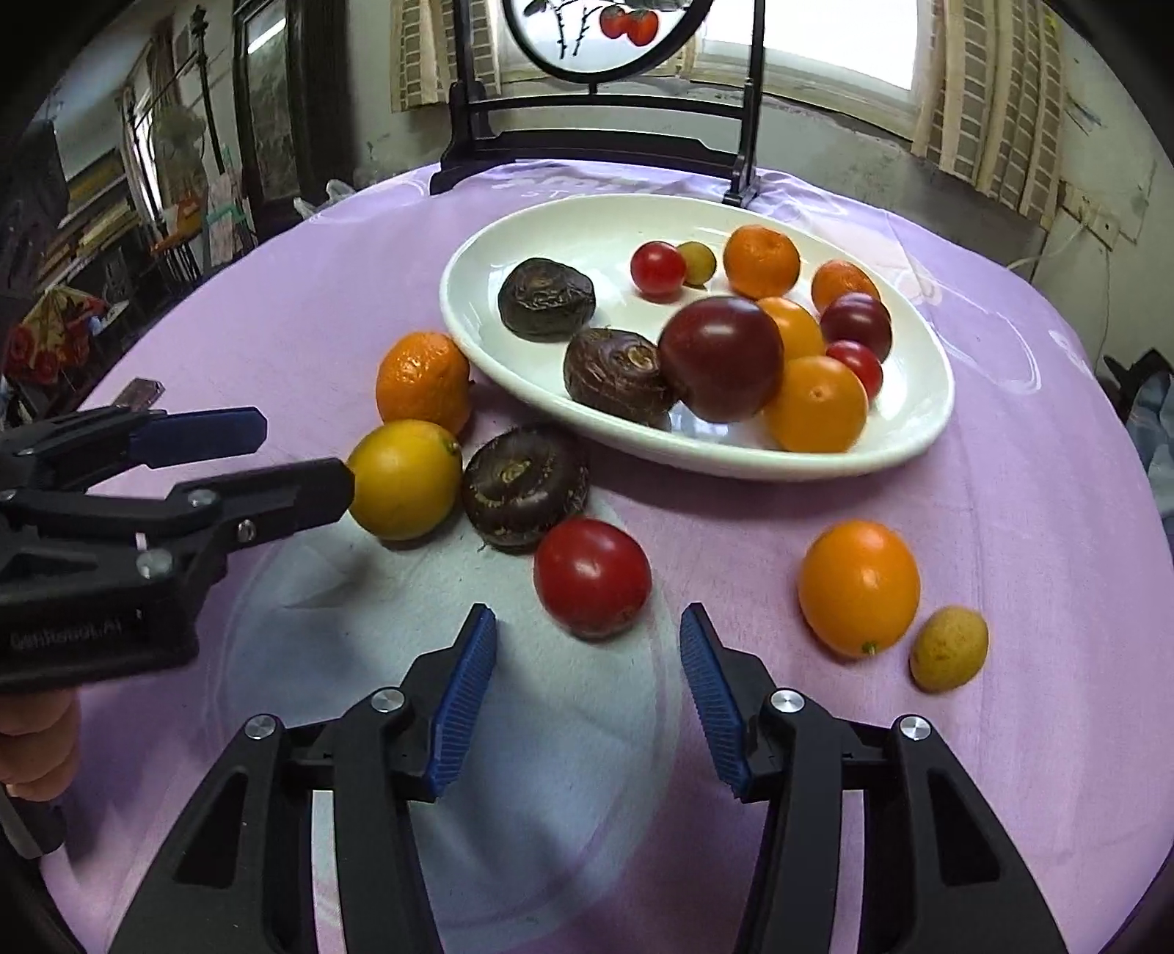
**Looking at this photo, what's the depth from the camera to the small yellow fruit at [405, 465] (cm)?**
around 12.3 cm

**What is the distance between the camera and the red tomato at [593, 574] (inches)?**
around 4.3 in

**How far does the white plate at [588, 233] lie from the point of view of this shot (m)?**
around 0.256 m

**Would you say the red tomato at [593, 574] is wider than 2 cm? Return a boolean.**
true

